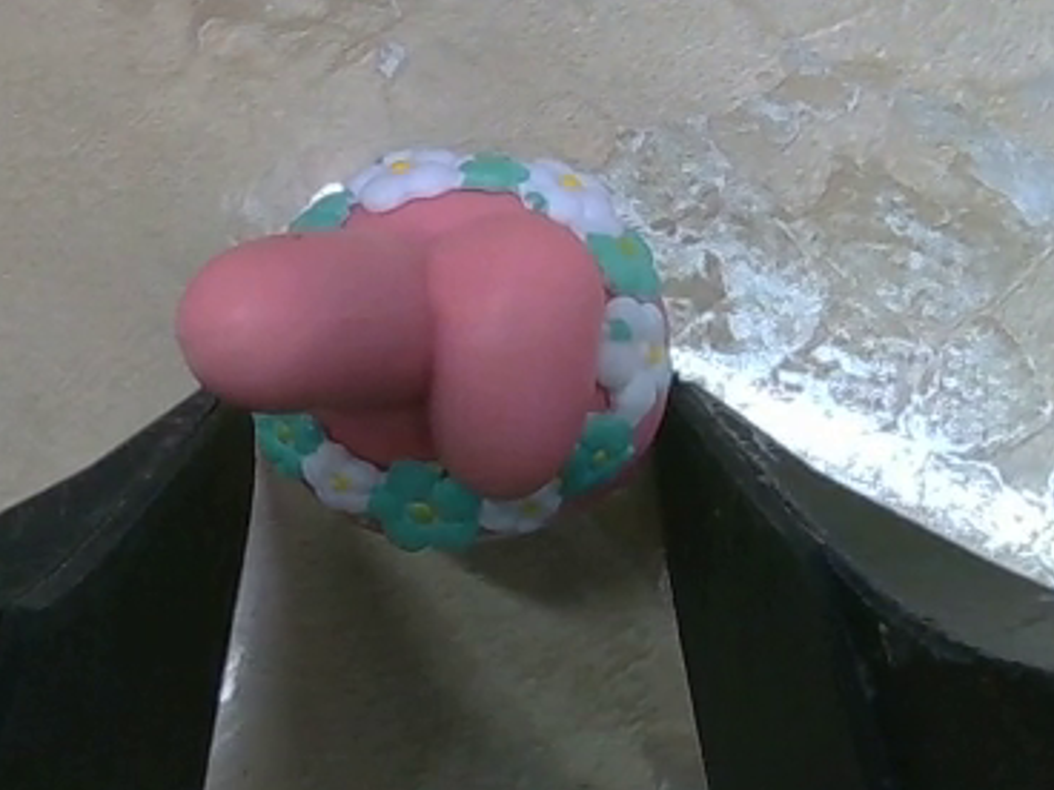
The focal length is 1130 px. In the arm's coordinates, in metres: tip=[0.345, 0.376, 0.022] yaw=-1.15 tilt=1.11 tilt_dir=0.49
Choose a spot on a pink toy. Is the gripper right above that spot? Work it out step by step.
Pink toy: pixel (442, 353)
Going straight down, the gripper lands at: (450, 407)
Error right in the image ≈ 0.008 m
Error up in the image ≈ -0.001 m
Image right, in the arm's axes = (cos(yaw), sin(yaw)) = (cos(-1.15), sin(-1.15)) = (0.408, -0.913)
Image up, in the arm's axes = (-sin(yaw), cos(yaw)) = (0.913, 0.408)
Move = error right · image right + error up · image up = 0.008 · (0.408, -0.913) + (-0.001) · (0.913, 0.408) = (0.002, -0.008) m
Target = tip + move = (0.345, 0.376) + (0.002, -0.008) = (0.347, 0.368) m
Length of the move = √(0.002² + (-0.008)²) = 0.008 m
Lined up (within 0.02 m)? 0.008 < 0.02, so yes
